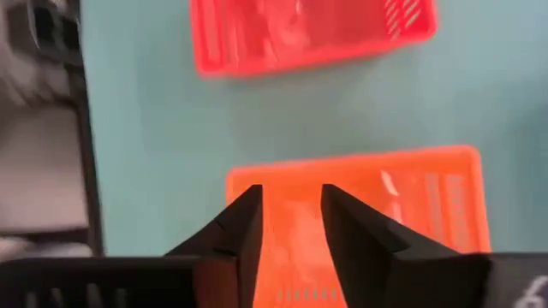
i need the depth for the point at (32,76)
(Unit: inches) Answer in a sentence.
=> In camera coordinates, the point at (32,76) has a depth of 10.5in.
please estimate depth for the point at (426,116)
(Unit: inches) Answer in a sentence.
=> The point at (426,116) lies at roughly 8.3in from the camera.
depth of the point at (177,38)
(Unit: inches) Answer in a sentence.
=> Looking through the camera, the point at (177,38) is about 9.5in away.
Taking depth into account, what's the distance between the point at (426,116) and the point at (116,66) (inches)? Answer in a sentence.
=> The distance separating the point at (426,116) and the point at (116,66) is roughly 10.4in.
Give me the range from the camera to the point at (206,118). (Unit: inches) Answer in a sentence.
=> The camera depth at the point at (206,118) is 9.3in.
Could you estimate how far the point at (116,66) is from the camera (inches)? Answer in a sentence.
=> The camera sees the point at (116,66) at a depth of 9.9in.
